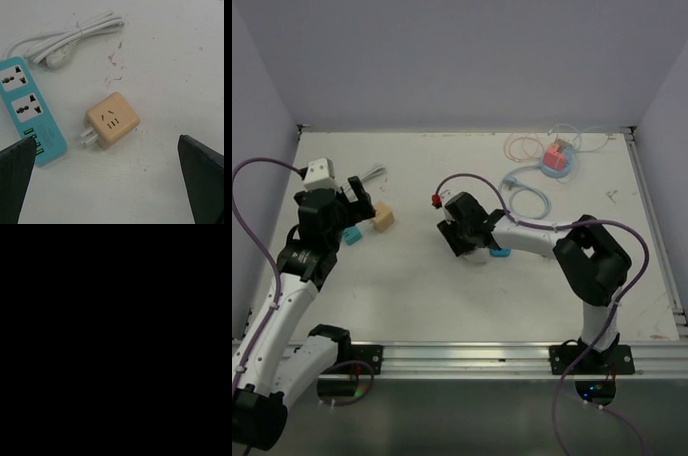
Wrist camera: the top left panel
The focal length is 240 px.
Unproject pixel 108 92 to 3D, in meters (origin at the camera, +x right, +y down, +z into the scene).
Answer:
(-0.005, -0.032, 0.398)

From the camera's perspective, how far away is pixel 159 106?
407 millimetres

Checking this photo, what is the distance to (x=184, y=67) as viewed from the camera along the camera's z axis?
441 millimetres

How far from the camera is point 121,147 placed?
37.4 cm

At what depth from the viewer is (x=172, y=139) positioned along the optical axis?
394 mm

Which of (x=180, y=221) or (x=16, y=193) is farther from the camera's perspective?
(x=180, y=221)

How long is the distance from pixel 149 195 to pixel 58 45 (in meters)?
0.26

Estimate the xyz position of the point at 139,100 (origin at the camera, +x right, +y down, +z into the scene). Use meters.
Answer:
(0.046, -0.020, 0.404)

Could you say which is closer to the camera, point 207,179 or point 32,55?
point 207,179

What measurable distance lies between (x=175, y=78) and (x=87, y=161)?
0.21 meters

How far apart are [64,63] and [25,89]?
0.283 feet

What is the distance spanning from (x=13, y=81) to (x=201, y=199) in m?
0.30

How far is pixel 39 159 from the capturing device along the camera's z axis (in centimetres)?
31.9

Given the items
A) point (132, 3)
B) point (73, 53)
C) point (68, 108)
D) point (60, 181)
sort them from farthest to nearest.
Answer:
point (132, 3)
point (73, 53)
point (68, 108)
point (60, 181)

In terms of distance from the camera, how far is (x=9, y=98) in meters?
0.34

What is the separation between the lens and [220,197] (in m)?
0.09

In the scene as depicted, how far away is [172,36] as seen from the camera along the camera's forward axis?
0.46 metres

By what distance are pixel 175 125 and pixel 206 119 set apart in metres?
0.06

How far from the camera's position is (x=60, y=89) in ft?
1.26

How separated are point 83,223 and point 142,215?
0.08 metres

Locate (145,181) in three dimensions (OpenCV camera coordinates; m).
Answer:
(0.051, 0.103, 0.366)

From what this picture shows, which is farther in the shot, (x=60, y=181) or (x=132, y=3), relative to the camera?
(x=132, y=3)

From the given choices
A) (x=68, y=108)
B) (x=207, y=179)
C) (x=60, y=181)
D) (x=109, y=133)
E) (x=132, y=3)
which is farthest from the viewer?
(x=132, y=3)
